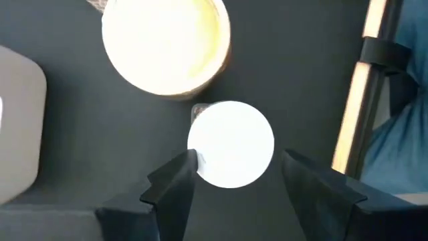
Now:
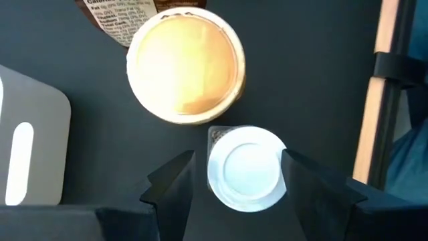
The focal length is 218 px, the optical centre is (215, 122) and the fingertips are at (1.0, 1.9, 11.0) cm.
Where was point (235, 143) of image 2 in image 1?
[217, 116]
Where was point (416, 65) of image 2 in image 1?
[402, 52]
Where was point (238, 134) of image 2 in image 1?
[221, 108]
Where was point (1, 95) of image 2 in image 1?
out of view
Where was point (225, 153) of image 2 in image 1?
[209, 130]
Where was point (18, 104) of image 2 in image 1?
out of view
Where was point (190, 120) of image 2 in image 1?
[174, 92]
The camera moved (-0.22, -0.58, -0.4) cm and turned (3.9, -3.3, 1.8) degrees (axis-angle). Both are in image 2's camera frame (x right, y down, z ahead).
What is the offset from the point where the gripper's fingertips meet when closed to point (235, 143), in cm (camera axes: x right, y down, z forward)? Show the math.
In image 1: (217, 116)
Lens distortion: small, but the point shifts too little to triangulate reliably
Estimated depth: about 11.0 cm
Right of the camera = (x - centre x) * depth / focal length = (235 - 215) * 11.0 / 218 = 1.0 cm
Down from the camera = (y - centre y) * depth / focal length = (143 - 122) * 11.0 / 218 = 1.1 cm
Offset = (right, down, depth) - fingertips = (1.0, 1.1, 11.0) - (1.0, 1.9, 11.0) = (0.0, -0.8, 0.0) cm
Would closing now pinch that exact spot? yes
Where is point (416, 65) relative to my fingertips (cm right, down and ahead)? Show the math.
In image 1: (402, 52)
Lens distortion: small
With the camera's turn undone = (402, 52) rotated by (-3.9, 3.3, -1.8) degrees = (418, 59)
Parallax in y = 59 - 65 = -6 px, too small to triangulate
Estimated depth: about 22.0 cm
Right of the camera: about 20.6 cm
Down from the camera: about -5.9 cm
Offset = (right, down, depth) - fingertips = (20.6, -5.9, 22.0) - (1.0, 1.9, 11.0) = (19.6, -7.8, 11.0) cm
Would closing now pinch that exact spot? no
